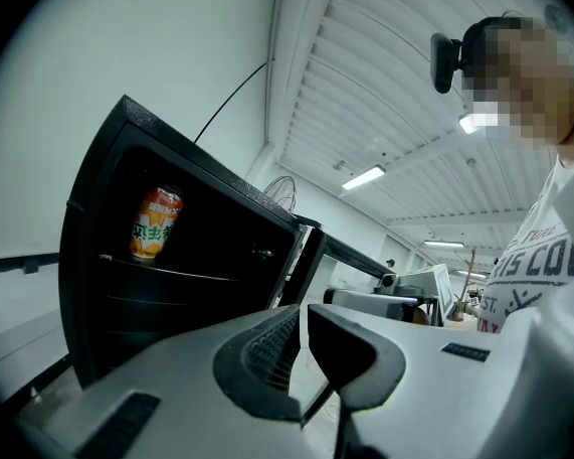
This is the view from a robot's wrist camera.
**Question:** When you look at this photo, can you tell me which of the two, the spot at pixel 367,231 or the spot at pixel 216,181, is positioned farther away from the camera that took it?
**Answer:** The spot at pixel 367,231 is further away.

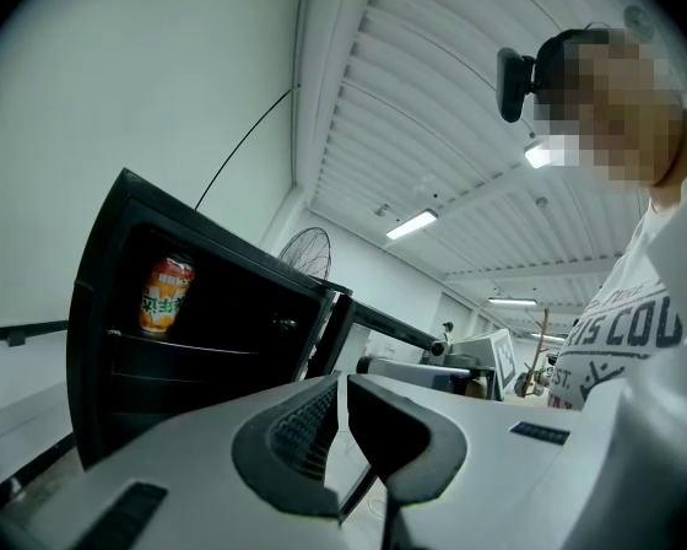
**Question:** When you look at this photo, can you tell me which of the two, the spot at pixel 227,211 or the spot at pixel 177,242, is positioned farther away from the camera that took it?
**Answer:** The spot at pixel 227,211 is further away.

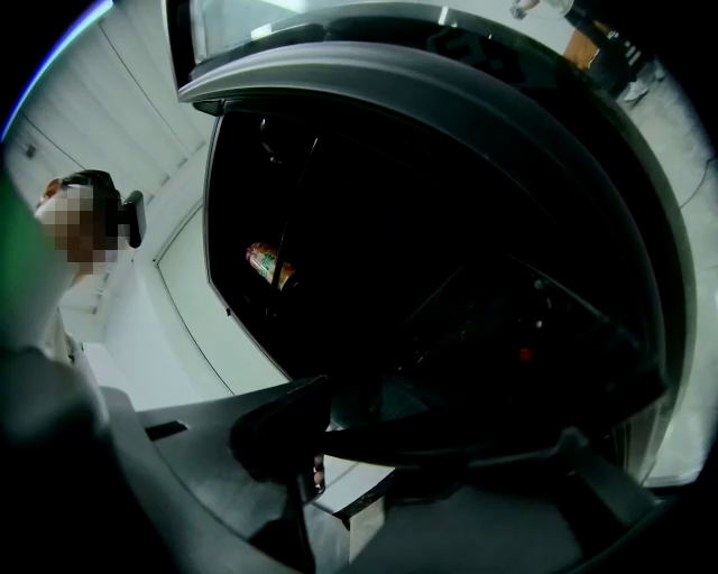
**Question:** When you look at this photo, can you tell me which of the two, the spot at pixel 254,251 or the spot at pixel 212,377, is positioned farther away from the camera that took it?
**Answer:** The spot at pixel 212,377 is further away.

